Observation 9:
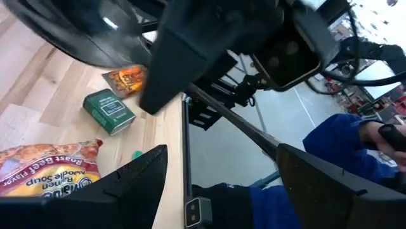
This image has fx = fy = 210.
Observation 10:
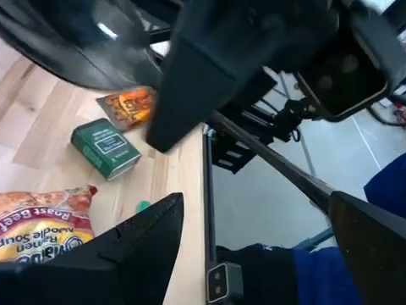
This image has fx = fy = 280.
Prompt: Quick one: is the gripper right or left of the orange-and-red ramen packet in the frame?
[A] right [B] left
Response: A

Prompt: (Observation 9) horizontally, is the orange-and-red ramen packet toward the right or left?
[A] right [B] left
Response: B

